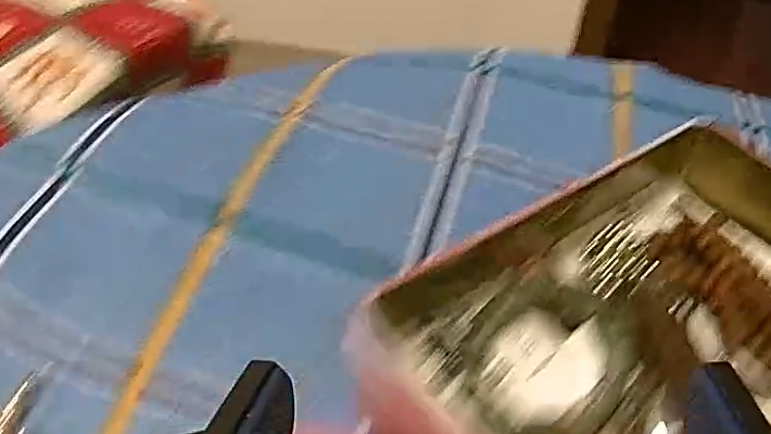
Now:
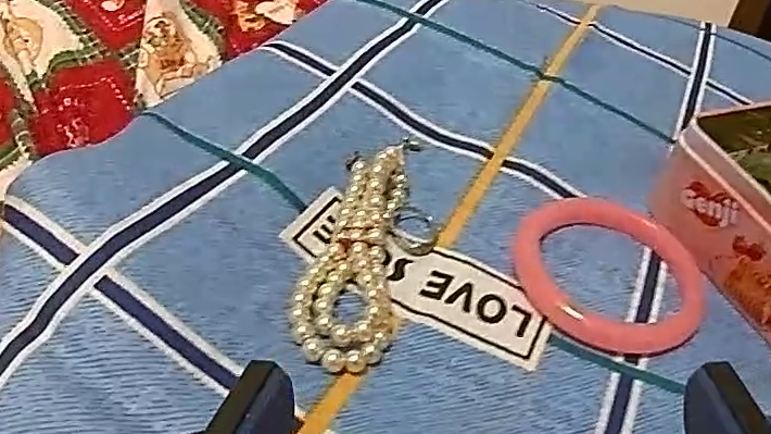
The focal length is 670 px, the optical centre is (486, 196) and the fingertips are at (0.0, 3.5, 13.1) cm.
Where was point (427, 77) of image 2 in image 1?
[65, 267]
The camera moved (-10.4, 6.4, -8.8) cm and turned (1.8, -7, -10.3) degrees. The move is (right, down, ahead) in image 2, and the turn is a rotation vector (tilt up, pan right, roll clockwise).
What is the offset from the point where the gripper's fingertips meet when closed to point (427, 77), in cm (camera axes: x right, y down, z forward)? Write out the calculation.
Match in image 1: (65, 267)
Lens distortion: too large to triangulate
Depth by eye ≈ 31.8 cm
Right of the camera = (x − centre x) × depth ÷ focal length = (427 − 486) × 31.8 ÷ 670 = -2.8 cm
Down from the camera = (y − centre y) × depth ÷ focal length = (77 − 196) × 31.8 ÷ 670 = -5.6 cm
Offset = (right, down, depth) − fingertips = (-2.8, -5.6, 31.8) − (0.0, 3.5, 13.1) = (-2.8, -9.1, 18.7) cm
Is that point where the fingertips would close? no
